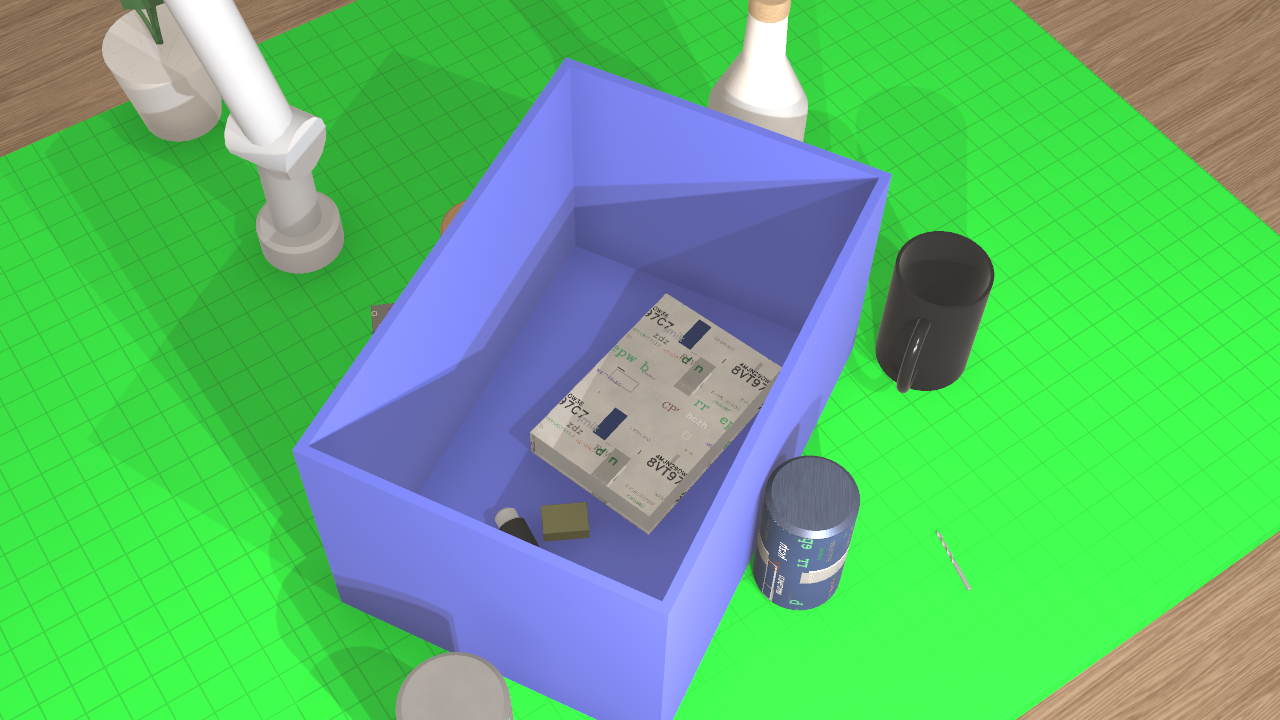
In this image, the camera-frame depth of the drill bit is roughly one hundred twenty centimetres.
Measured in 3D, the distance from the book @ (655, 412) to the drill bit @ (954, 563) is twenty-five centimetres.
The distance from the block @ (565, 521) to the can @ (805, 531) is twenty-one centimetres.
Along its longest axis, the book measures seventeen centimetres.
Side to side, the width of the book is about twelve centimetres.
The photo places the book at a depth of one hundred twenty-four centimetres.
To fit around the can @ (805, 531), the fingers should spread six centimetres.
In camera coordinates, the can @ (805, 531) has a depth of one hundred eight centimetres.
